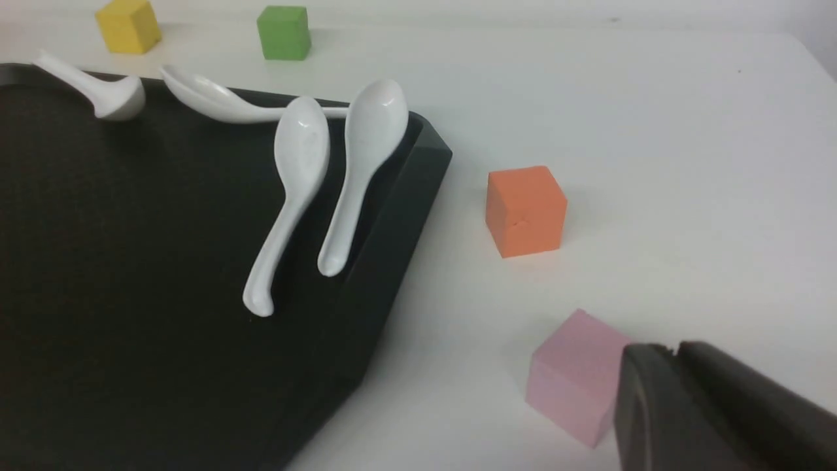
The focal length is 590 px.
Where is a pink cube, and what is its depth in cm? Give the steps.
Pixel: (569, 379)
Edges: (553, 420), (610, 326)
Size in pixels = √((610 - 553)² + (420 - 326)²) = 110 px
Actual size ≈ 4.6 cm
Distance = focal length × actual size / size in pixels = 590 × 4.6 / 110 = 24.7 cm
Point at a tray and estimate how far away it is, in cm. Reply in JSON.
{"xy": [130, 262], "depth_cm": 33.3}
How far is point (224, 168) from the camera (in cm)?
39.7
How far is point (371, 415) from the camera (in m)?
0.261
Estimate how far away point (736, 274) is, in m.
0.316
